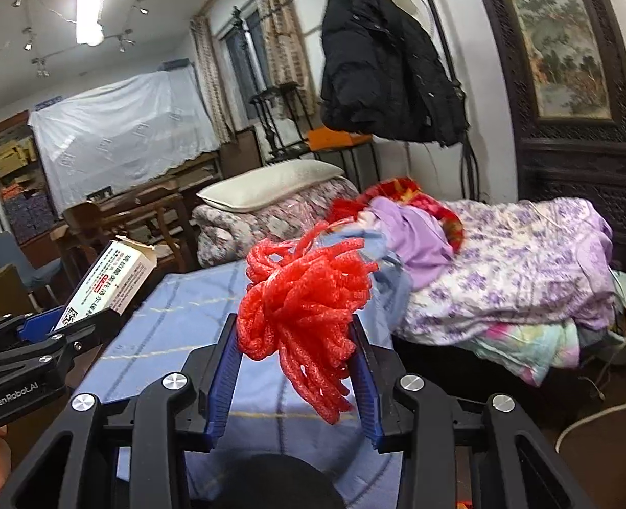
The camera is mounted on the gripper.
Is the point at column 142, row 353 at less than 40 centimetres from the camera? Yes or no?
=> No.
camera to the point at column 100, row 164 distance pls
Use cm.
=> Roughly 259.3 centimetres.
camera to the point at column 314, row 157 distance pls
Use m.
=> Roughly 2.185 metres.
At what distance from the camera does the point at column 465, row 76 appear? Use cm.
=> Roughly 126.1 centimetres.
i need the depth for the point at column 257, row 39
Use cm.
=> Roughly 220.6 centimetres.
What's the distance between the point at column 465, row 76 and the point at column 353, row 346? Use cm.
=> Roughly 166.2 centimetres.
